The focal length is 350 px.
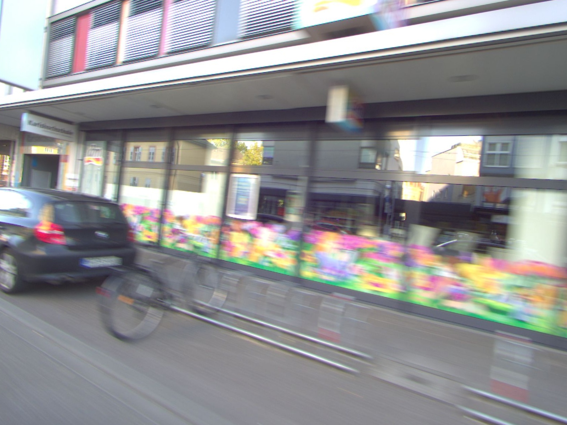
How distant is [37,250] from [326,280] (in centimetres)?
448

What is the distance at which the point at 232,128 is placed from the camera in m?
7.99

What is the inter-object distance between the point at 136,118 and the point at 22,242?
5698mm

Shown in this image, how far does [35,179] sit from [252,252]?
451 inches

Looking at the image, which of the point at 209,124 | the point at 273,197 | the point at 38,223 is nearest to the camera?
the point at 38,223

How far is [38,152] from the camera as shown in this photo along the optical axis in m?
13.2

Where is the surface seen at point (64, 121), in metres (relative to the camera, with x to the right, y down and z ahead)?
(-6.86, -2.73, 11.35)

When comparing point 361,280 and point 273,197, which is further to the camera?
point 273,197

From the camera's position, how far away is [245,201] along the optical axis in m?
7.79

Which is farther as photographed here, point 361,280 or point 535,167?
point 361,280

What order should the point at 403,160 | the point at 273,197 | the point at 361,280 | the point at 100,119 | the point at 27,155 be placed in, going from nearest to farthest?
the point at 361,280 < the point at 403,160 < the point at 100,119 < the point at 27,155 < the point at 273,197

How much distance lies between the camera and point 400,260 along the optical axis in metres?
5.82

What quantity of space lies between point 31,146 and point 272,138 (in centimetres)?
1090

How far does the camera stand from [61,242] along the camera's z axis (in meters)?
4.79

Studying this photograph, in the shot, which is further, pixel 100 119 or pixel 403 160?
pixel 100 119

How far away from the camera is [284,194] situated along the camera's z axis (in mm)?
19035

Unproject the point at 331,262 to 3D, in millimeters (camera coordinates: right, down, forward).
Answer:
(900, 913, 6537)

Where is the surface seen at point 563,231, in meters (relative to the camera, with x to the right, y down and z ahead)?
(3.93, 0.25, 4.73)

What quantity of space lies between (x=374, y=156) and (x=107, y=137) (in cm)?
796

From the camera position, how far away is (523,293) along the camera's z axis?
485 cm

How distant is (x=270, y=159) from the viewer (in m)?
10.6

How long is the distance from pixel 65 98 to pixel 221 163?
166 inches

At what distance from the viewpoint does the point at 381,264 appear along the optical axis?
5.99m
